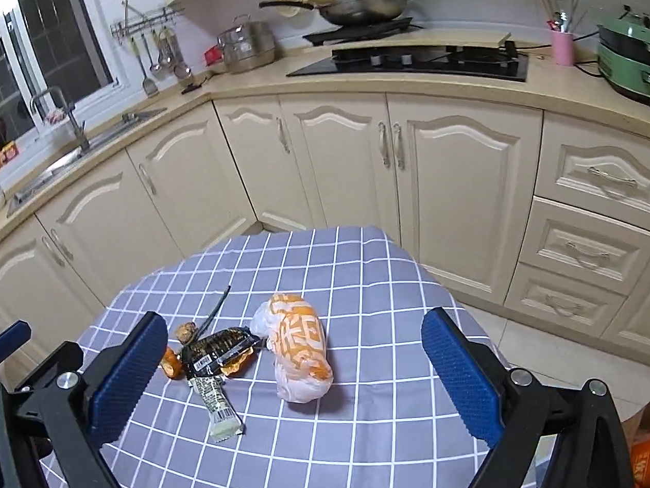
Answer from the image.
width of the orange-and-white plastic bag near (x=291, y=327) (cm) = 4.7
